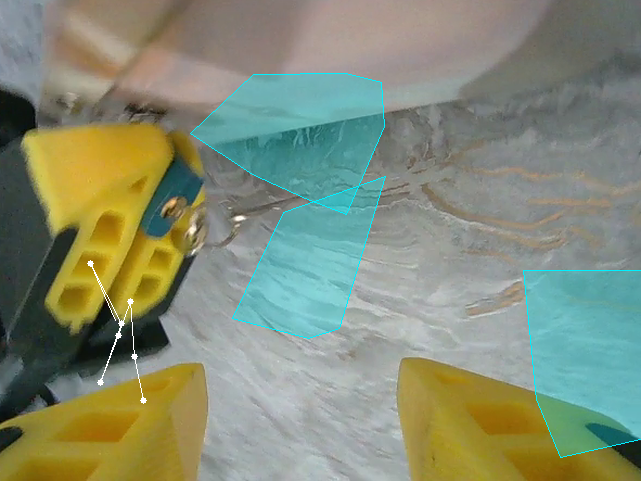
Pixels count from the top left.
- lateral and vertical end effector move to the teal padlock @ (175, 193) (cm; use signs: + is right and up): [-3.7, 2.6]
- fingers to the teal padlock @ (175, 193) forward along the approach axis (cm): 4.8
